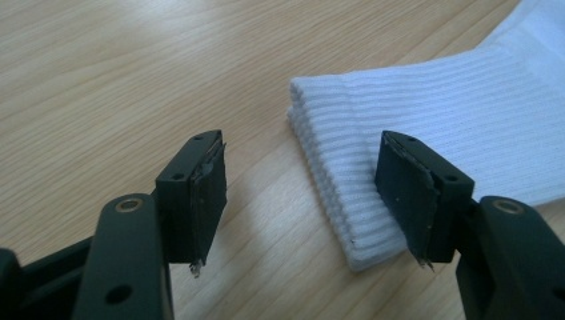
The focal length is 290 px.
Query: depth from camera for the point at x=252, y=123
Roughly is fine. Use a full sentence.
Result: Seen from the camera, the point at x=252, y=123 lies at a depth of 5 inches.
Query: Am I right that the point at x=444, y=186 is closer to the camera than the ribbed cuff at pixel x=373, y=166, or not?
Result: yep
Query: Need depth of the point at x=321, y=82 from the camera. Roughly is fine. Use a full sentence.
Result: The point at x=321, y=82 sits 5 inches from the camera.
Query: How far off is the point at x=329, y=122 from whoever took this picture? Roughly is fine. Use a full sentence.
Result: In camera coordinates, the point at x=329, y=122 has a depth of 5 inches.
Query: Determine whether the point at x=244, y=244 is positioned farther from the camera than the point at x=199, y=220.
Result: yep
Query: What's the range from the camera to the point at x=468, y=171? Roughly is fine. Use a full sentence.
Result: Seen from the camera, the point at x=468, y=171 lies at a depth of 4 inches.
